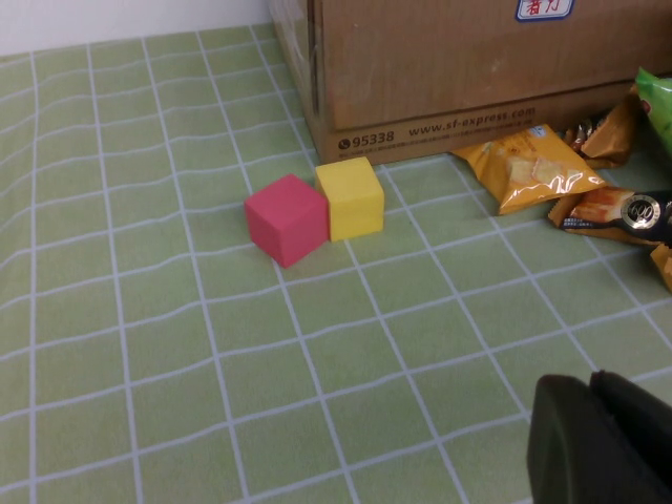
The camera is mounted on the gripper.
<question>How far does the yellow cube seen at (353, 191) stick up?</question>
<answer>The yellow cube seen at (353, 191) rises 1.5in from the table.</answer>
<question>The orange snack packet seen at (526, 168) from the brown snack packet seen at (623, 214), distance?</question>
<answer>Measured in 3D, the distance from the orange snack packet seen at (526, 168) to the brown snack packet seen at (623, 214) is 2.7in.</answer>
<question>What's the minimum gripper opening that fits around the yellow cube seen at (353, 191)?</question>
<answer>The real width of the yellow cube seen at (353, 191) is roughly 1.4in.</answer>
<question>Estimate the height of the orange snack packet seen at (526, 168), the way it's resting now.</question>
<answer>In this pose, the height of the orange snack packet seen at (526, 168) is 1.2in.</answer>
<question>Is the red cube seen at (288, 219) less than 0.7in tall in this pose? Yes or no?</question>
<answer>no</answer>
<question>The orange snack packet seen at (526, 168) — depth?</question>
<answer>The depth at the orange snack packet seen at (526, 168) is 16.8in.</answer>
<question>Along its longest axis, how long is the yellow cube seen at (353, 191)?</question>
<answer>Measured end to end, the yellow cube seen at (353, 191) is approximately 1.9in.</answer>
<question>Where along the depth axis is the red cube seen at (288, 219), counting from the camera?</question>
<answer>The red cube seen at (288, 219) lies at roughly 15.1in from the camera.</answer>
